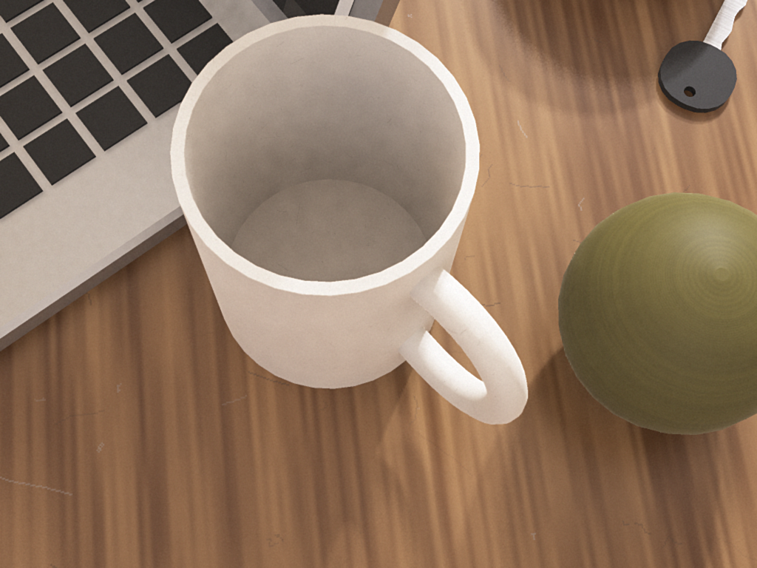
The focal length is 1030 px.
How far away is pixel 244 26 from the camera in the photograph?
1.096ft

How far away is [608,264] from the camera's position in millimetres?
267

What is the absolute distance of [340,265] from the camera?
1.043ft

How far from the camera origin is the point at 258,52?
0.806ft

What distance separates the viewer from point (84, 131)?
0.321 m

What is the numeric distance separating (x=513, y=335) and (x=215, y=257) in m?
0.120

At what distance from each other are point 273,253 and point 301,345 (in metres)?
0.061

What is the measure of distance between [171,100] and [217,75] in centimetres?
8.9

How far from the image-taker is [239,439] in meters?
0.304

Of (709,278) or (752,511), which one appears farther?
(752,511)

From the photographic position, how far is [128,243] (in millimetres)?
310

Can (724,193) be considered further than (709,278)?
Yes

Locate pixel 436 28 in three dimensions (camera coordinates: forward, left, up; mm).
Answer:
(350, -20, 87)

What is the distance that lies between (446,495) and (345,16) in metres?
0.140

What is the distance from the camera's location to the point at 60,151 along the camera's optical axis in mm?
317

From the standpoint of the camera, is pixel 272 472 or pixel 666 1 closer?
pixel 272 472

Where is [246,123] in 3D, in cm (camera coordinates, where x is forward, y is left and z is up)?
(27.2, 3.5, 4.2)
